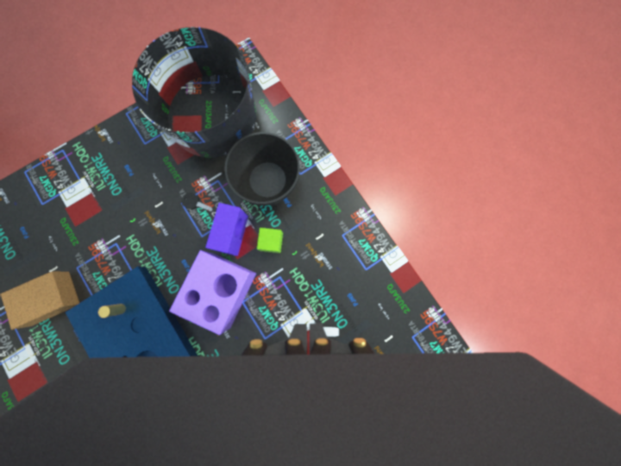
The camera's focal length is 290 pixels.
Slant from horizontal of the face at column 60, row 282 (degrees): 89
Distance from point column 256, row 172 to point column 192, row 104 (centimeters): 16.3
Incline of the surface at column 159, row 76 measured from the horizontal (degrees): 86
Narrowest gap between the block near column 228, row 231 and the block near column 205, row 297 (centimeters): 0.7
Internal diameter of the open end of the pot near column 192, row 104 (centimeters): 16.0
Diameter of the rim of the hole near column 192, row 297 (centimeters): 2.1
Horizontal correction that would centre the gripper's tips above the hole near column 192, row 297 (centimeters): 16.0
